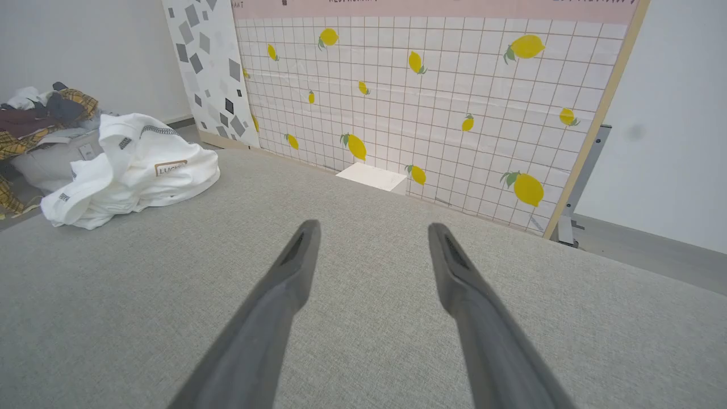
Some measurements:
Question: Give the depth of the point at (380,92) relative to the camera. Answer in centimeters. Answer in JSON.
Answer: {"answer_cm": 91.8}

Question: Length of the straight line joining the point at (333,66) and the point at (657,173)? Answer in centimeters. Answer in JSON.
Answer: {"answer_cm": 103.4}

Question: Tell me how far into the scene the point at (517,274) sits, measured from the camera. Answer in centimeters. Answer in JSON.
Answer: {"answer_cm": 30.0}

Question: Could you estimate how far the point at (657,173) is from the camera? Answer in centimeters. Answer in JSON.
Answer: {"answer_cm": 75.8}

